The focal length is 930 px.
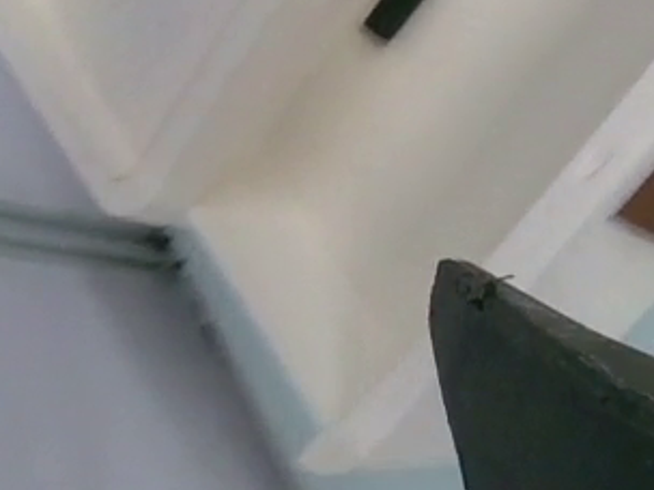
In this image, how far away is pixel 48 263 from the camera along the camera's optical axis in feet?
2.37

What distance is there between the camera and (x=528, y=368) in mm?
115

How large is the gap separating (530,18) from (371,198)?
0.309 ft

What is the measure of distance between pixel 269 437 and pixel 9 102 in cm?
30.8

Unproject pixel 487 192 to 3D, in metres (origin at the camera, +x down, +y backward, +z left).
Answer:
(-0.020, -0.350, -0.056)

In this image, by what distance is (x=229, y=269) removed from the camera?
0.35 meters

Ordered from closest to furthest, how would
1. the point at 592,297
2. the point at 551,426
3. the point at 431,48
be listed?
the point at 551,426 < the point at 592,297 < the point at 431,48

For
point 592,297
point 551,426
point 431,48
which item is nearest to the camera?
point 551,426

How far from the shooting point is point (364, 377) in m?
0.34

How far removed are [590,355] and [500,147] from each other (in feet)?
0.82

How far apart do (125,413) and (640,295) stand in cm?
44.0

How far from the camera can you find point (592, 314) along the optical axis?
296 mm

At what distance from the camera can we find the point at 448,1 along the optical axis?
1.212 ft

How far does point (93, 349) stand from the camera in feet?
2.23

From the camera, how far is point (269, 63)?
1.081 ft

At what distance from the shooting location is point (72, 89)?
403 mm

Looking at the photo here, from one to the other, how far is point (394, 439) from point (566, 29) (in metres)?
0.15

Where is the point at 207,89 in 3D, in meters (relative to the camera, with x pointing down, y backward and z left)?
(-0.057, -0.332, 0.044)

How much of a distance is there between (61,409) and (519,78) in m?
0.41

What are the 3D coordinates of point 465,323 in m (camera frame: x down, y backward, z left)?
(0.011, -0.137, -0.019)

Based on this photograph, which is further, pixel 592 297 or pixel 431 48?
pixel 431 48
